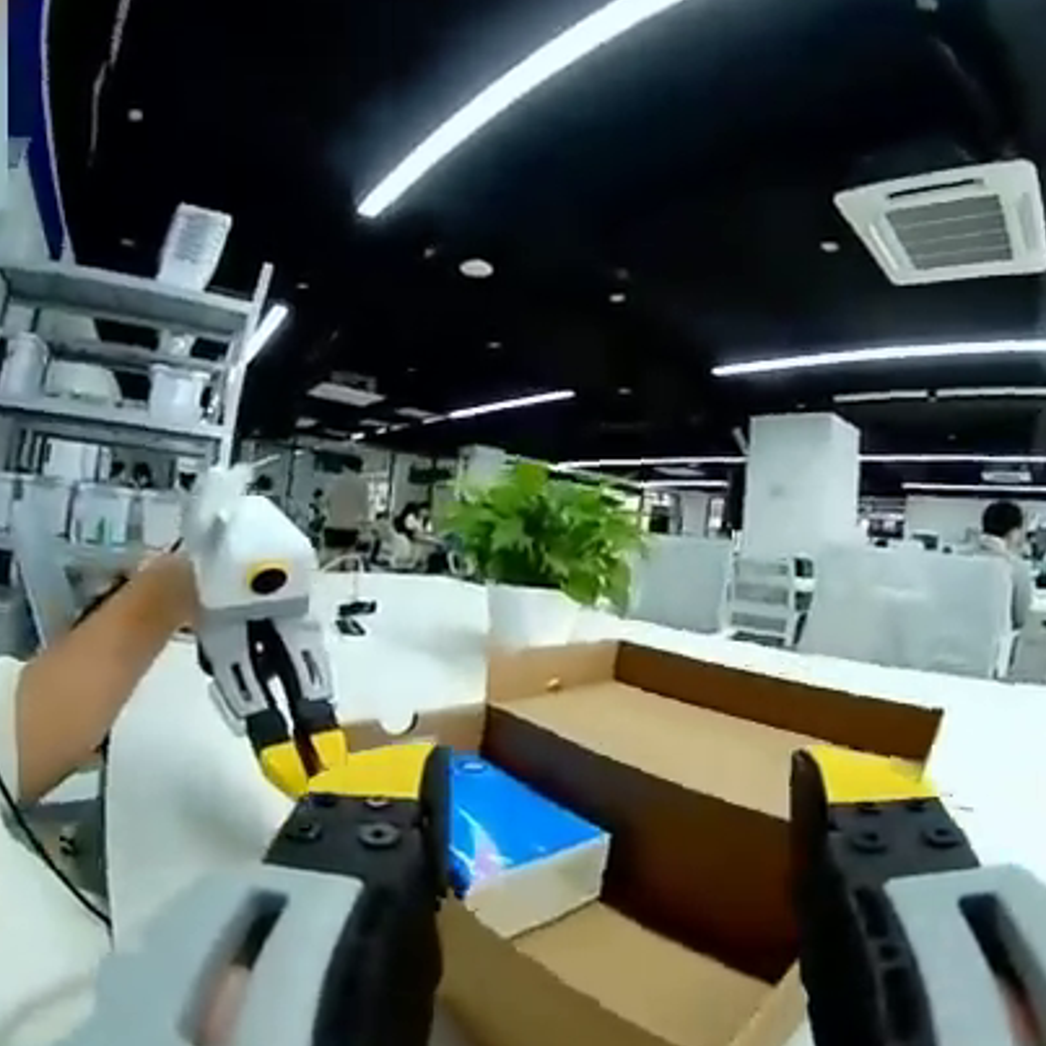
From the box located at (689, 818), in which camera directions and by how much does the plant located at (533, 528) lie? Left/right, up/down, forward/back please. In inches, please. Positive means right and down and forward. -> (-6.1, -5.4, +23.8)
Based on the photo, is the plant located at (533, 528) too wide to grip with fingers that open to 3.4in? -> yes
